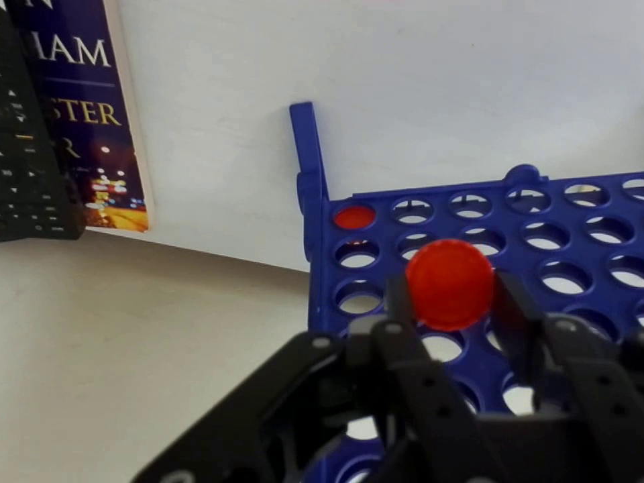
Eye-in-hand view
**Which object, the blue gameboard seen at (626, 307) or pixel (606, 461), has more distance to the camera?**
the blue gameboard seen at (626, 307)

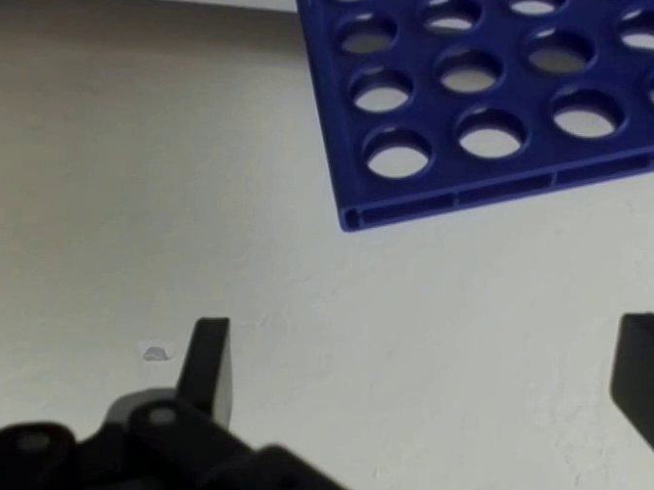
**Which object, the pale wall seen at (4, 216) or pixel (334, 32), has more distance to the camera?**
the pale wall seen at (4, 216)

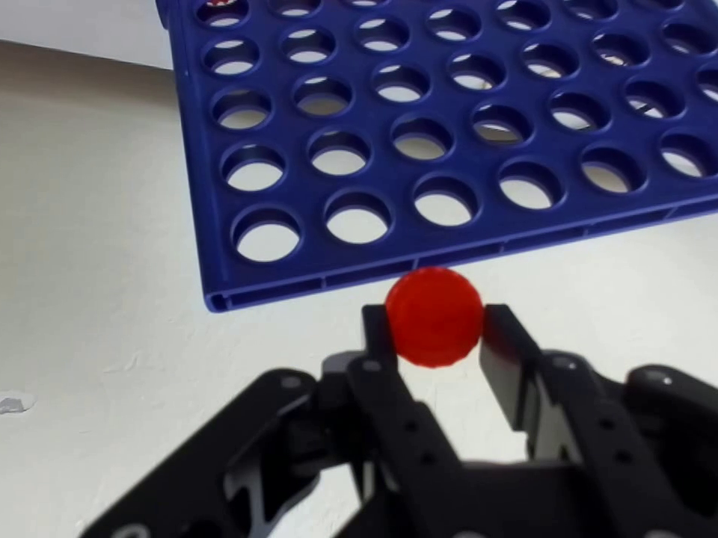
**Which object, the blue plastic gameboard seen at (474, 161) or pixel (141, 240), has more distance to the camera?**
pixel (141, 240)

